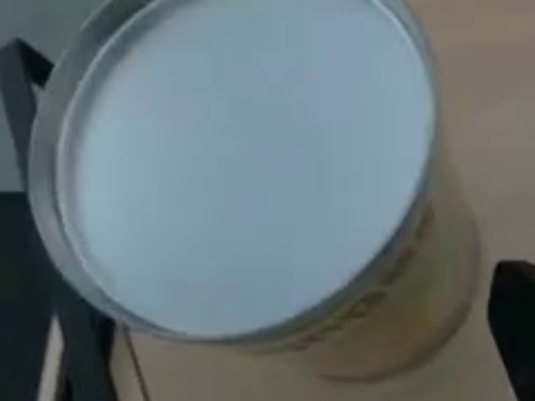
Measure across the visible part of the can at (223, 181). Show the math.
Real span ~ 6.7 cm
Opposite edges: (39, 231), (439, 123)
Span in the image = sqrt((439 - 39)**2 + (231 - 123)**2) = 414 px
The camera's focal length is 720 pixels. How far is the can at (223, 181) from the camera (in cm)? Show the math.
Distance = focal length * real span / span in the image = 720 * 6.7 / 414 = 11.7 cm
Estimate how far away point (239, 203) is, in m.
0.112
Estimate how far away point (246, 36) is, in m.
0.122
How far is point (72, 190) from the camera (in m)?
0.124
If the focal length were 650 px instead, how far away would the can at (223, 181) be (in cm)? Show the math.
Distance = focal length * real span / span in the image = 650 * 6.7 / 414 = 10.5 cm
